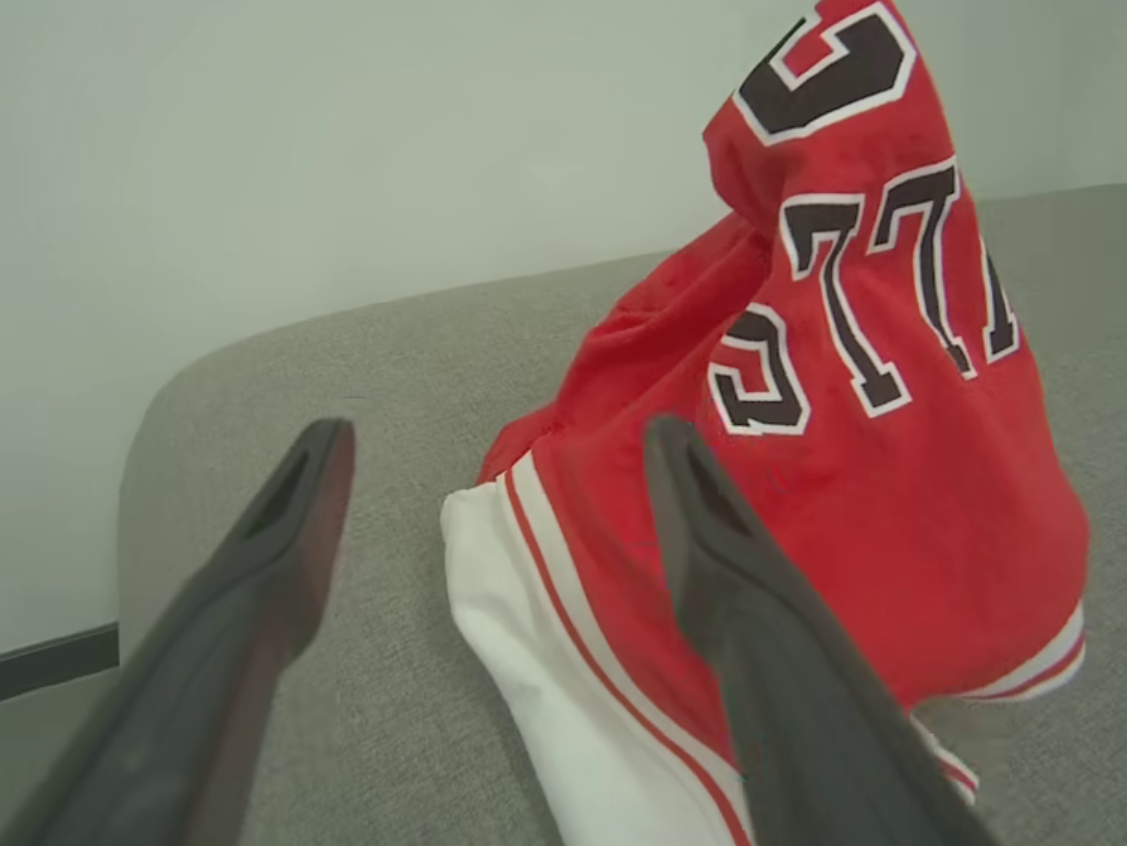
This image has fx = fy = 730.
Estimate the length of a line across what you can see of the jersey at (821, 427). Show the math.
Real span ≈ 16.5 cm
Endpoints: (451, 606), (1023, 330)
Span in the image = √((1023 - 451)² + (606 - 330)²) = 635 px
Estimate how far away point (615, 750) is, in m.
0.19
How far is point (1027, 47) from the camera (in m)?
0.60
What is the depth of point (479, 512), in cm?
22.4
